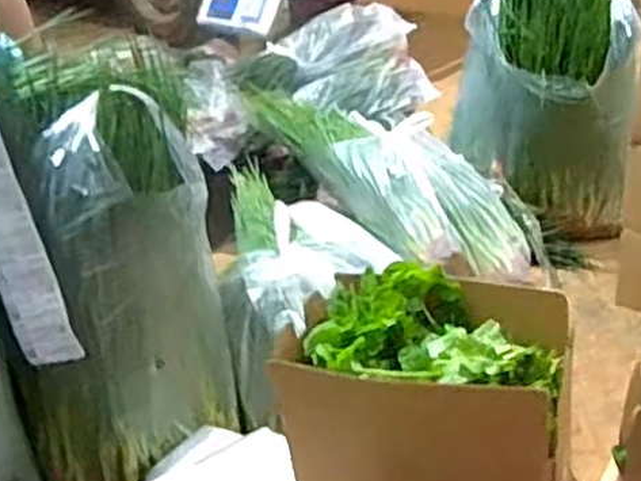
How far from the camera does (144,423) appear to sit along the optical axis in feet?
3.59

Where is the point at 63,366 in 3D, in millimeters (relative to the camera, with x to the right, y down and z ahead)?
(-314, 159, 1063)

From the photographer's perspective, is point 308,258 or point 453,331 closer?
point 453,331

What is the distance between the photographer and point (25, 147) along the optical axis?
1.02m

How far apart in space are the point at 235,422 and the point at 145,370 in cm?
20.3

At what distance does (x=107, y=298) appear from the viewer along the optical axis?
1.04m

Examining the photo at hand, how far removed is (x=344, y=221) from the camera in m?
1.53

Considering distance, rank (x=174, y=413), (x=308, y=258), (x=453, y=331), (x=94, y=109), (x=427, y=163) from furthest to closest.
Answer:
1. (x=427, y=163)
2. (x=308, y=258)
3. (x=174, y=413)
4. (x=94, y=109)
5. (x=453, y=331)

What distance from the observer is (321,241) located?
4.757 ft

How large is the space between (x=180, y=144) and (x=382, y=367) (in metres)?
0.50

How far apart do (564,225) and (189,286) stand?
3.164ft

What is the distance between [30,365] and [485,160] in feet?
3.45

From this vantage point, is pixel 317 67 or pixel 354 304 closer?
pixel 354 304

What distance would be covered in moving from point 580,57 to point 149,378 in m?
1.04

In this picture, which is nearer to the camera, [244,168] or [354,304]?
[354,304]

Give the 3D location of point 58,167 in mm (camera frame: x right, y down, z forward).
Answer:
(-290, -79, 1000)

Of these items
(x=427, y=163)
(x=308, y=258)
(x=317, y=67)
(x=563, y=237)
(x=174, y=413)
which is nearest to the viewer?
(x=174, y=413)

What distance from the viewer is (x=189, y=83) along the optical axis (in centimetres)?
201.9

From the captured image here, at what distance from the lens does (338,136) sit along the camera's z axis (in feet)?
5.46

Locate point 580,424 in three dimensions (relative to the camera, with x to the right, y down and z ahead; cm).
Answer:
(43.5, 30.7, 129.9)

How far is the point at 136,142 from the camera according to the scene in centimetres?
105.3

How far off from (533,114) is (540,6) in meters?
0.21

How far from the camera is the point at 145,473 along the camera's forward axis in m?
1.11
